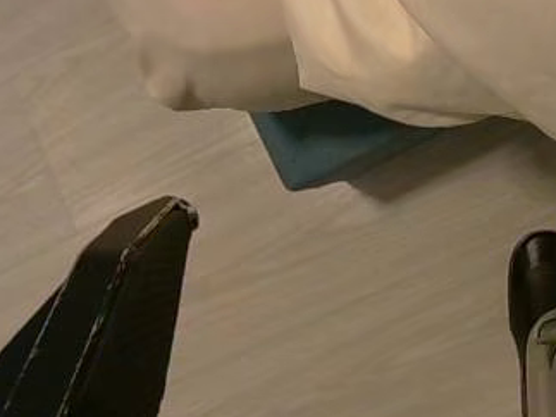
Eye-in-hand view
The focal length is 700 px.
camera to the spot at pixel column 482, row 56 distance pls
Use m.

0.190 m, roughly.

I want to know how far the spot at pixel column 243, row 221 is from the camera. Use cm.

Looks like 75.7 cm.

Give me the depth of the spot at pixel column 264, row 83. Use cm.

I'd estimate 36.6 cm.

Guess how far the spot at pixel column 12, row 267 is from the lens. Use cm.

The camera is 87.9 cm from the spot at pixel column 12, row 267.

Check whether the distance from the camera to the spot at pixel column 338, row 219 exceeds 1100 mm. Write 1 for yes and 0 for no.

0

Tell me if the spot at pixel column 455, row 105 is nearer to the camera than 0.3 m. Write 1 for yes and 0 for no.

1

